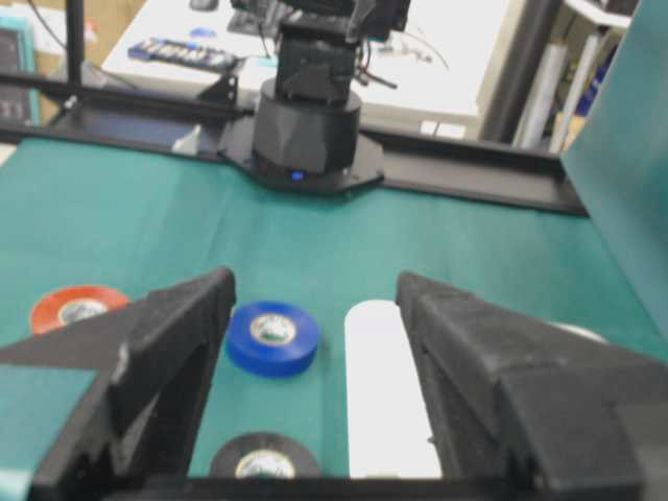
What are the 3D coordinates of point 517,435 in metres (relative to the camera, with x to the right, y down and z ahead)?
(0.023, 0.022, 0.084)

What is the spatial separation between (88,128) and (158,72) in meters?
0.299

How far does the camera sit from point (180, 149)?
2.689ft

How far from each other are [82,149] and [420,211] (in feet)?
1.316

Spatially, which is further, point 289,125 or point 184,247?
point 289,125

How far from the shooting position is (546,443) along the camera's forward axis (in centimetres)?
7.8

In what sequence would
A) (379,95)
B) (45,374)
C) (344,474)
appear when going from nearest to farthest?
(45,374) → (344,474) → (379,95)

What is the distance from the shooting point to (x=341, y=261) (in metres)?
0.672

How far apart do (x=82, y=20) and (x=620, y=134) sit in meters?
0.711

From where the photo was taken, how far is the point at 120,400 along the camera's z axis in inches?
3.52

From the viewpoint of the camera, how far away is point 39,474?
78 millimetres

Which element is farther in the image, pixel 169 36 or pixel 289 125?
pixel 169 36

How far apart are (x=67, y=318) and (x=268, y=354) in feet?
0.508

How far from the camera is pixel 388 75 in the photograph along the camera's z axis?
1.314 meters

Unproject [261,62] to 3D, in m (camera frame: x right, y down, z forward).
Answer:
(-0.120, -0.350, 1.200)

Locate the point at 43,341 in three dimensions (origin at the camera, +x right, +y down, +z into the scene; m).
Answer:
(-0.042, 0.012, 0.099)

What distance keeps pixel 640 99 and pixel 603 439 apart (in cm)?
80.5

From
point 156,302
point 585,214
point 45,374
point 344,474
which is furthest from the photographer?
point 585,214

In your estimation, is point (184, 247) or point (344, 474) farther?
point (184, 247)

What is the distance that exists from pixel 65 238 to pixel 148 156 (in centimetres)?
20.7

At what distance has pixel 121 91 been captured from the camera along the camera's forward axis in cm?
93.0

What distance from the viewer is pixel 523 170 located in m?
0.956

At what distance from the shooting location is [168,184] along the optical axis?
2.469 feet
